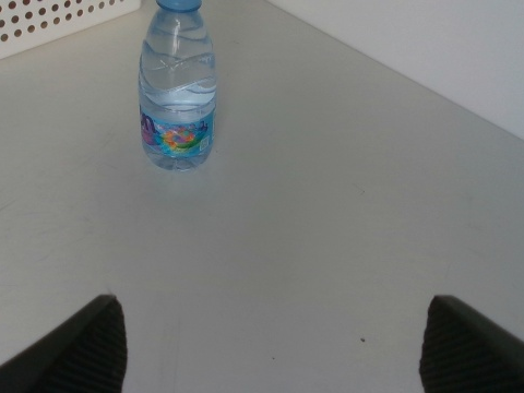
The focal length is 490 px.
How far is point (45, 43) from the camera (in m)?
0.57
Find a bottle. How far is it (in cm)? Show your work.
Position in the image: (177, 99)
Edges: (139, 85), (216, 85)
Span in pixels = 216 - 139 = 77 px
True span ≈ 6.3 cm
Depth = focal length · true span / span in pixels = 490 · 6.3 / 77 = 40.1 cm
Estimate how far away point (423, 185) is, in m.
0.48
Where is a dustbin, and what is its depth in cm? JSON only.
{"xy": [12, 23], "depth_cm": 52.7}
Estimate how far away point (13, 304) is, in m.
0.35
